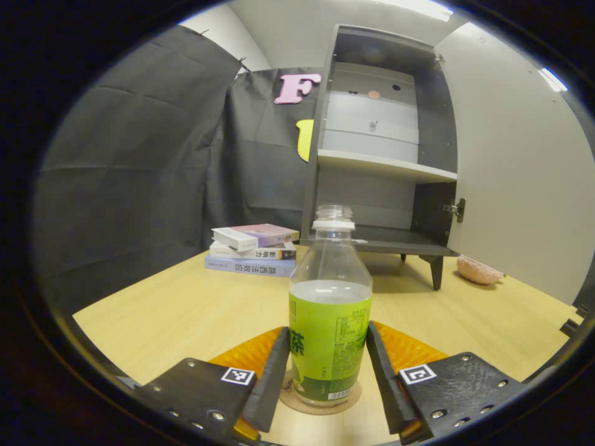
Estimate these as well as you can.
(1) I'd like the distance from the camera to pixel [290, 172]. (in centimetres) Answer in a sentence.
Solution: Pixel [290, 172] is at a depth of 98.3 cm.
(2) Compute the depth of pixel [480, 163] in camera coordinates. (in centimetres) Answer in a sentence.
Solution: Looking through the camera, pixel [480, 163] is about 26.3 cm away.
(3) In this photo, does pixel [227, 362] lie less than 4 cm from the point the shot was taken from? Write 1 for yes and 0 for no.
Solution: 0
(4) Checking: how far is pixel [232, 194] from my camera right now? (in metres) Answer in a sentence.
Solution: The distance from the camera to pixel [232, 194] is 1.024 m.
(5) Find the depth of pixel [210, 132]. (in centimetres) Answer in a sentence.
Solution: Looking through the camera, pixel [210, 132] is about 96.7 cm away.
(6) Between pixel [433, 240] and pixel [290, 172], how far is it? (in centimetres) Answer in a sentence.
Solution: The estimated distance from pixel [433, 240] to pixel [290, 172] is 75.8 cm.
